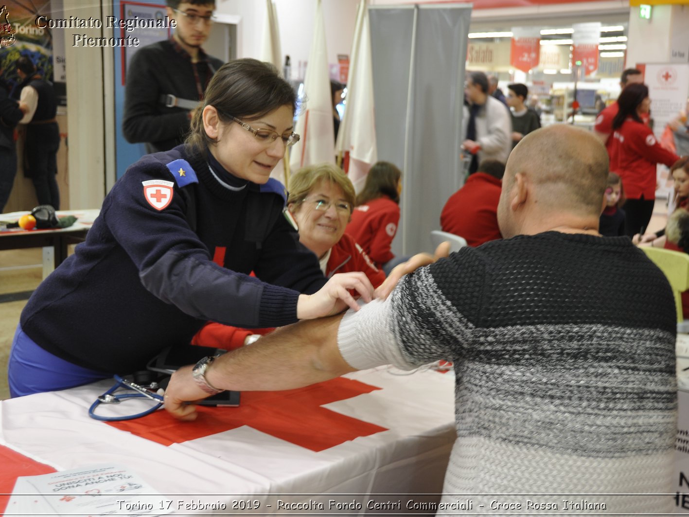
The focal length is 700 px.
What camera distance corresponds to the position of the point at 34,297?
1.61 meters

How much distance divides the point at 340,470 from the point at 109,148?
2773 mm

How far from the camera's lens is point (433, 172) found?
5.12 metres

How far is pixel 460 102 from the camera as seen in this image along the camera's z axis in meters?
4.90

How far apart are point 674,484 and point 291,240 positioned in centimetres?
162

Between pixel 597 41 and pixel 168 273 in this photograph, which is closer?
pixel 168 273

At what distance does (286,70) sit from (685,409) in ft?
20.0

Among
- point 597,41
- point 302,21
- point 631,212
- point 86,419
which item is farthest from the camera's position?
point 597,41

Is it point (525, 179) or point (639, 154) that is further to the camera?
point (639, 154)

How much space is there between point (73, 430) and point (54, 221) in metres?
1.93

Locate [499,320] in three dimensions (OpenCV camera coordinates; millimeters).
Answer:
(248, 99, 1104)

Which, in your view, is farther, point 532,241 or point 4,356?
point 4,356

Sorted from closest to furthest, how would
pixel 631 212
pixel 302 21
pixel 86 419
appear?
pixel 86 419, pixel 631 212, pixel 302 21

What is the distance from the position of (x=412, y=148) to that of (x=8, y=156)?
2904 mm

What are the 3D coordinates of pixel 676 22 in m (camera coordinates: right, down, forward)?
(3.92, -2.79, 8.12)

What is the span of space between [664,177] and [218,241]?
15.7 feet

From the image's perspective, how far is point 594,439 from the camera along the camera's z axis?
110cm

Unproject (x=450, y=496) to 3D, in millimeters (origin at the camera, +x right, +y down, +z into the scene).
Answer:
(182, 406, 1183)

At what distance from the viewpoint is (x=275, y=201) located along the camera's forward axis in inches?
67.7

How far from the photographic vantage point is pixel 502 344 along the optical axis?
1.11 metres

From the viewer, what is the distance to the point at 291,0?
7368mm

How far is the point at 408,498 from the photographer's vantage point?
1.49 m

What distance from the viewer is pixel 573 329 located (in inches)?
43.0
